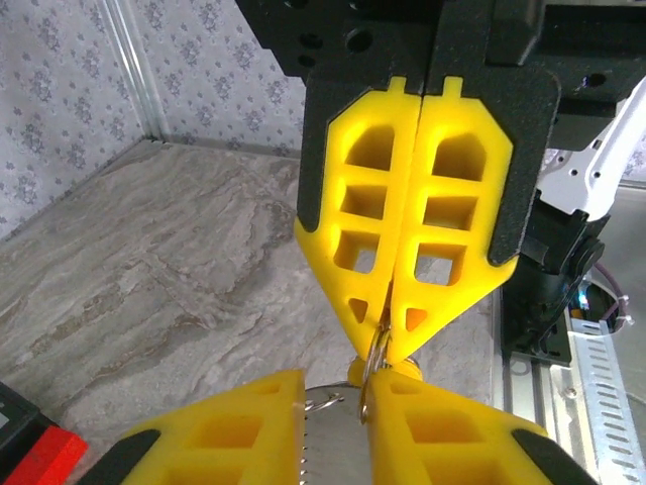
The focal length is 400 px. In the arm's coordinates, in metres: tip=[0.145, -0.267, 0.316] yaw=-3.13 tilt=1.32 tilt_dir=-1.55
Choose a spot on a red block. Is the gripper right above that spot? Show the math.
Red block: at (50, 460)
Where the gripper would land: below the picture
Offset right in the picture ≈ -0.256 m
Offset up in the picture ≈ 0.092 m
Picture right, in the arm's axes = (cos(yaw), sin(yaw)) = (cos(-3.13), sin(-3.13)) = (-1.000, -0.012)
Picture up, in the arm's axes = (-sin(yaw), cos(yaw)) = (0.012, -1.000)
Move = offset right × picture right + offset up × picture up = -0.256 × (-1.000, -0.012) + 0.092 × (0.012, -1.000) = (0.257, -0.089) m
Goal = tip + move = (0.145, -0.267) + (0.257, -0.089) = (0.402, -0.356) m
Length of the move = √(0.257² + (-0.089)²) = 0.272 m
Lined up (within 0.02 m)? 0.272 ≥ 0.02, so no
